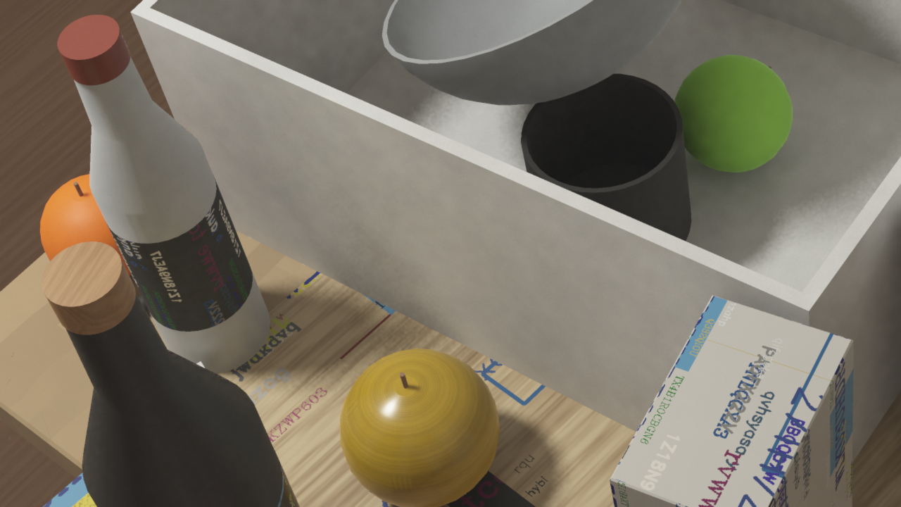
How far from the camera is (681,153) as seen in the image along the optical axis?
0.95 m

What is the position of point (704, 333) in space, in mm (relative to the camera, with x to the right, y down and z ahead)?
(106, 33, 748)

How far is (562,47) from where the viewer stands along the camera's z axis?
0.89 metres

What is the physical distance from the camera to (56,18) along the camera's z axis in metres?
2.24

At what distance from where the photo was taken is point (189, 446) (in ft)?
2.30

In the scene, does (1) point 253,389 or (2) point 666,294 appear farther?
(1) point 253,389

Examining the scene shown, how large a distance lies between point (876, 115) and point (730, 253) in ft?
0.42

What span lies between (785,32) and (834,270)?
0.36 metres

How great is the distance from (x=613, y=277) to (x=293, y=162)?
0.21 meters

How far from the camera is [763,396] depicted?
724mm

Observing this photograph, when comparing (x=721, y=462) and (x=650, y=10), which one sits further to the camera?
(x=650, y=10)

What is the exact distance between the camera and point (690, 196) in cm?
101.5

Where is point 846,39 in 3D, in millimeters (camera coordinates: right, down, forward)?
(235, -127, 1066)

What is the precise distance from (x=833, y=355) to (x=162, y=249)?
355 millimetres

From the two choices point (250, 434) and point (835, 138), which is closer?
point (250, 434)

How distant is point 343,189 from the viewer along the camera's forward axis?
93.4 centimetres

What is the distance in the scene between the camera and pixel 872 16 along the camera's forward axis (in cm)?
103.8
